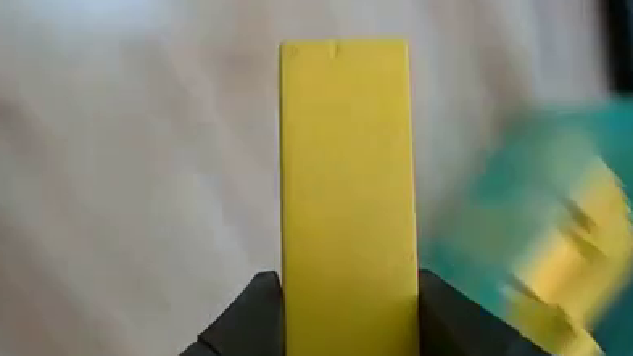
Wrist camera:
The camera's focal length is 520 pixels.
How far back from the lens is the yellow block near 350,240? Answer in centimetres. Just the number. 9.4
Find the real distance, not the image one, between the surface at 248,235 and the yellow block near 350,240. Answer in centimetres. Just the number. 14.7
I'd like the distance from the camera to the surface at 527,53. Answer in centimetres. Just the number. 29.6
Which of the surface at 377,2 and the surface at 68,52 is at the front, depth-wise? surface at 68,52
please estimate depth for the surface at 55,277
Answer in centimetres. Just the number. 19.6
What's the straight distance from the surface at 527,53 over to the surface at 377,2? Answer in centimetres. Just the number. 10.3
